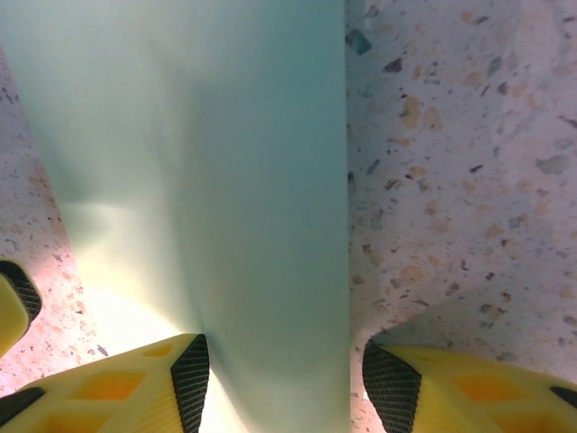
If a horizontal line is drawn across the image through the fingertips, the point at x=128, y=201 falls above it.
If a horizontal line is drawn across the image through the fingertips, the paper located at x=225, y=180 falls above it.
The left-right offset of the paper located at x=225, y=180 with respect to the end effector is 1.6 cm to the left.
